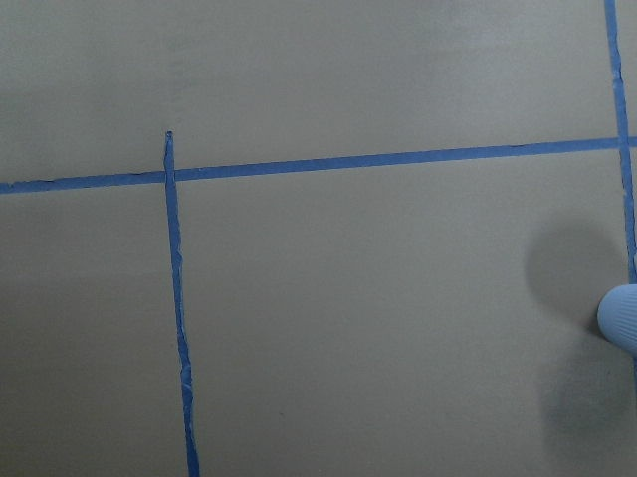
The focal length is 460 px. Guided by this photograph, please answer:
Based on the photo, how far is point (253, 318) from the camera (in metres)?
0.401

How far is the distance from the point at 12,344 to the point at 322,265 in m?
0.275

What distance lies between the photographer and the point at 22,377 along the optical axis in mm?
396

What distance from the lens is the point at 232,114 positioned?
40.1 centimetres

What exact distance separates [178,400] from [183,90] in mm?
268

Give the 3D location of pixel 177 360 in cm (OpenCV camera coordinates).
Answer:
(-12.2, 10.3, 39.9)

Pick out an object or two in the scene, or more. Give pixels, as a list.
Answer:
- blue cup (623,318)

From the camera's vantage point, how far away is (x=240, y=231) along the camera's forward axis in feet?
1.316

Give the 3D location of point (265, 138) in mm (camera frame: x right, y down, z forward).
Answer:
(-47, -89, 402)

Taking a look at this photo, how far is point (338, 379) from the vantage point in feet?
1.321

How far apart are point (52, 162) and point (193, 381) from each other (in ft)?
0.736

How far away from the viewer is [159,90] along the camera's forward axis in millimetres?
400

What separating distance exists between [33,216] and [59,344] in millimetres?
113

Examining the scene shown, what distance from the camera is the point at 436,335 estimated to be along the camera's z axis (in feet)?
1.330

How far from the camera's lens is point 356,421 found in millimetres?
403
